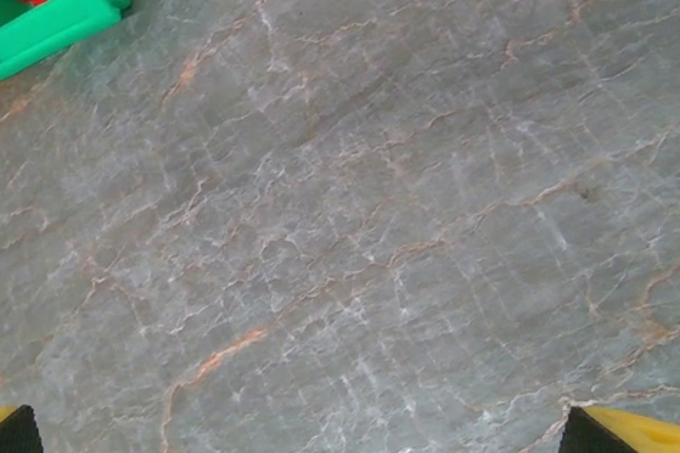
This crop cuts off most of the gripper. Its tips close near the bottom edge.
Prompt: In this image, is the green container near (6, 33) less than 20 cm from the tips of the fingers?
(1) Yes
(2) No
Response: 2

